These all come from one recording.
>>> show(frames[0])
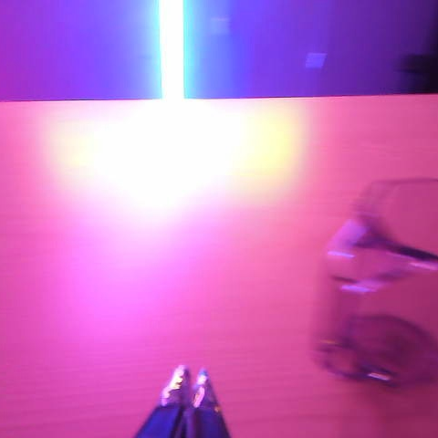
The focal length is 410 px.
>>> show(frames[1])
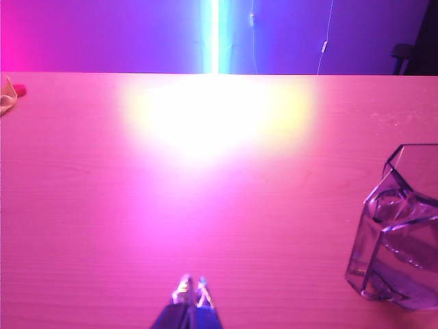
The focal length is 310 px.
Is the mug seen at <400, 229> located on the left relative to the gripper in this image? No
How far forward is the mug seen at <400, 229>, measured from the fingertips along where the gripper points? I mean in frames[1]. 7.2 cm
